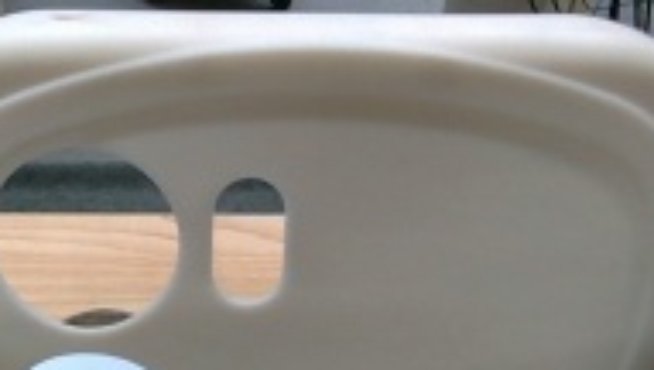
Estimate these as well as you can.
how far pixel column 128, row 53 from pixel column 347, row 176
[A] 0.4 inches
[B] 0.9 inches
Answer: B
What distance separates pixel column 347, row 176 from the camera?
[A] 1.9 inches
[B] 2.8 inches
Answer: B
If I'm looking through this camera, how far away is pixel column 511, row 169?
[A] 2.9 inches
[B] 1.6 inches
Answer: A
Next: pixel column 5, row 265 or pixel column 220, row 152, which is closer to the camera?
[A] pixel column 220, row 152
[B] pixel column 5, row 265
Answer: A
